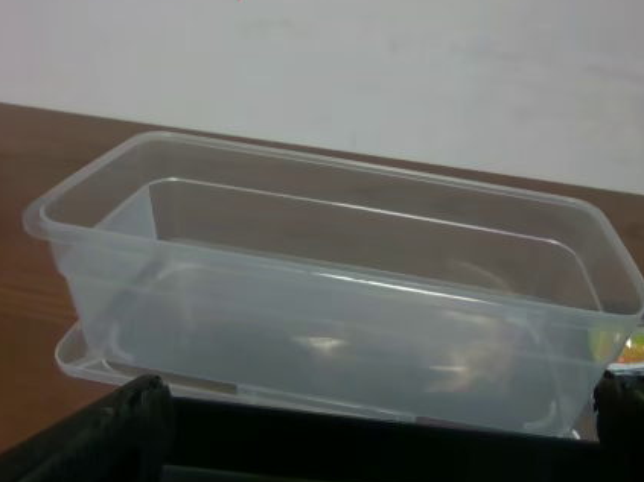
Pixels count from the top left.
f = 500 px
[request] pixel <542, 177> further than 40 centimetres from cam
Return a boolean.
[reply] True
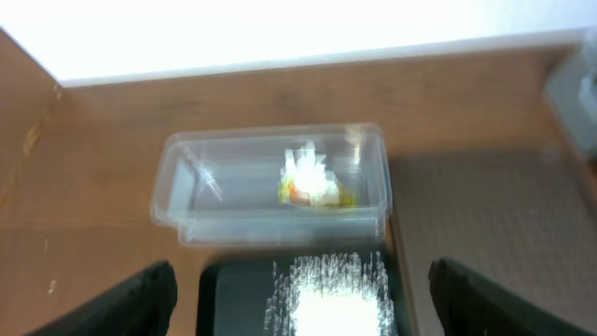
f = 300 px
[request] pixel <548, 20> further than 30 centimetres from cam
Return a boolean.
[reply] True
